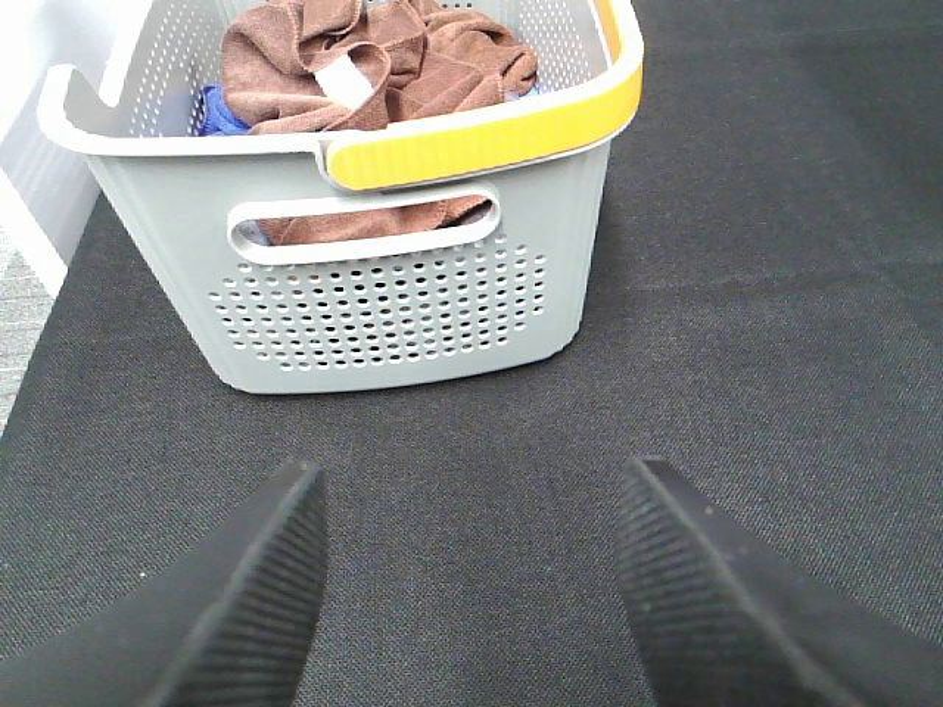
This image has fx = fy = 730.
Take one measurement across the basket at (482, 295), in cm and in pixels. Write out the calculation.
Physical size ≈ 22.6 cm
Opposite edges: (108, 196), (600, 196)
Size in pixels = 600 − 108 = 492 px
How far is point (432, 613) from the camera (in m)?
0.351
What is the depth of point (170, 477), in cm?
40.6
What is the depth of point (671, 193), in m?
0.542
